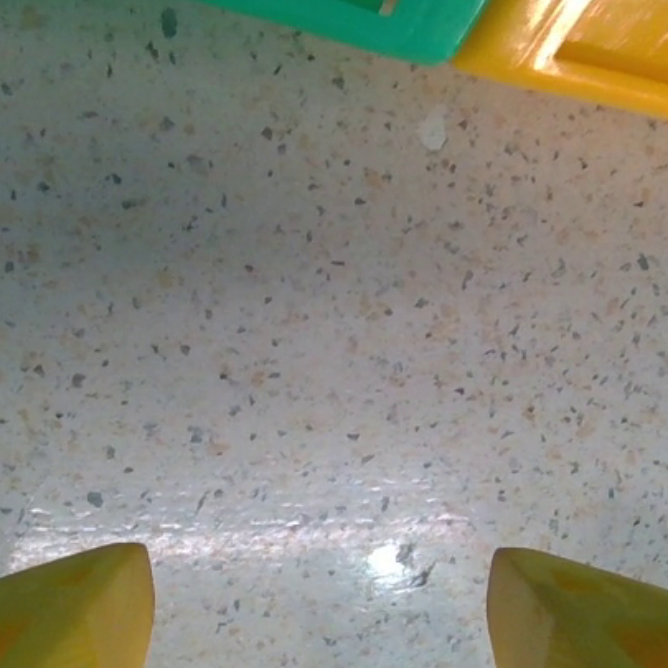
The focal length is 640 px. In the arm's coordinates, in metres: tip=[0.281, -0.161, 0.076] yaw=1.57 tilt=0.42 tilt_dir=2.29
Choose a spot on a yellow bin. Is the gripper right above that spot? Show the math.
Yellow bin: at (640, 42)
Going straight down, the gripper lands at: (234, 436)
Error right in the image ≈ 0.069 m
Error up in the image ≈ 0.083 m
Image right, in the arm's axes = (cos(yaw), sin(yaw)) = (cos(1.57), sin(1.57)) = (0.001, 1.000)
Image up, in the arm's axes = (-sin(yaw), cos(yaw)) = (-1.000, 0.001)
Move = error right × image right + error up × image up = 0.069 × (0.001, 1.000) + 0.083 × (-1.000, 0.001) = (-0.083, 0.069) m
Goal = tip + move = (0.281, -0.161) + (-0.083, 0.069) = (0.198, -0.092) m
Distance to move = √((-0.083)² + 0.069²) = 0.108 m
Lined up (within 0.02 m)? 0.108 ≥ 0.02, so no
